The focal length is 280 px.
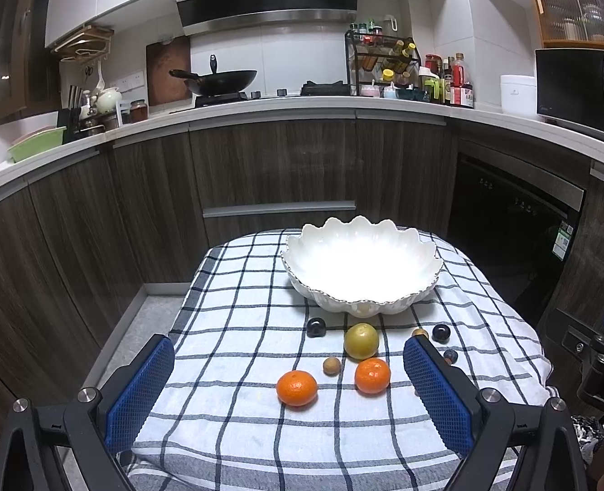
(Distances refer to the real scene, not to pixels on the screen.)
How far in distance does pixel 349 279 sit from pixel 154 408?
1.258 ft

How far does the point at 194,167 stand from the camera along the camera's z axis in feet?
3.07

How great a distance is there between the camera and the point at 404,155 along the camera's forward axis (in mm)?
941

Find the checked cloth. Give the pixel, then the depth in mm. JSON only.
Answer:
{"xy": [246, 430], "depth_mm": 254}

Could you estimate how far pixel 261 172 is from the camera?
0.96 meters

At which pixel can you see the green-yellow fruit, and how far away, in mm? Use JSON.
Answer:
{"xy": [361, 340], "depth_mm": 333}

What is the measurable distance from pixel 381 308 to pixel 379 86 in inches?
41.96

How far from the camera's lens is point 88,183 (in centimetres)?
77.0

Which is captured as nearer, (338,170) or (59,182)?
(59,182)

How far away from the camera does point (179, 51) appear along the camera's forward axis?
1125 millimetres

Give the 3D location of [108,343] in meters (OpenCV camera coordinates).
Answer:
(-0.749, 0.375, 0.838)

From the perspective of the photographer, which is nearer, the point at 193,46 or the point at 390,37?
the point at 390,37

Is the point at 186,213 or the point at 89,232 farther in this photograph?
the point at 186,213

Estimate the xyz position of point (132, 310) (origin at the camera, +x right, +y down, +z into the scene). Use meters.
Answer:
(-0.752, 0.285, 1.050)

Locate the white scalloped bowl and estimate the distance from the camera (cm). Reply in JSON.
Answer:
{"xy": [362, 261], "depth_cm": 55.7}

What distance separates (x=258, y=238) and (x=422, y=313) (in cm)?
41.4

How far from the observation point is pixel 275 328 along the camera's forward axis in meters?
0.41

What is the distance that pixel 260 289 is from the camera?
1.603 feet

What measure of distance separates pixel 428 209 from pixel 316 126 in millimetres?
548

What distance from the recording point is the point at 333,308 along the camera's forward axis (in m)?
0.39
